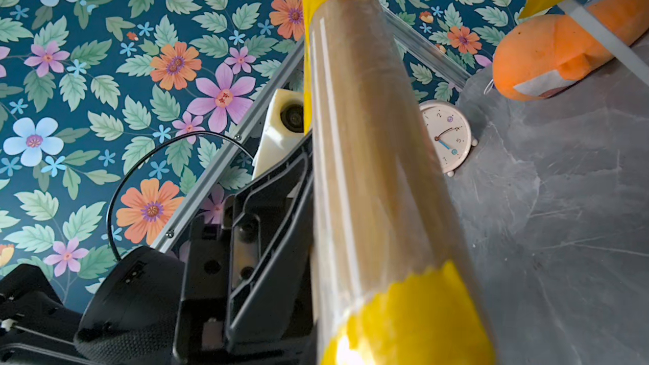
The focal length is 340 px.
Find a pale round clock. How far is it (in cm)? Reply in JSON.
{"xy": [447, 124], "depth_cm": 61.4}
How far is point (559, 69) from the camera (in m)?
0.422
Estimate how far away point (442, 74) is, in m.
0.933
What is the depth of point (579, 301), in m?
0.286
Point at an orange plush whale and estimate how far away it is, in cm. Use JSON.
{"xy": [546, 54], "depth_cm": 43.1}
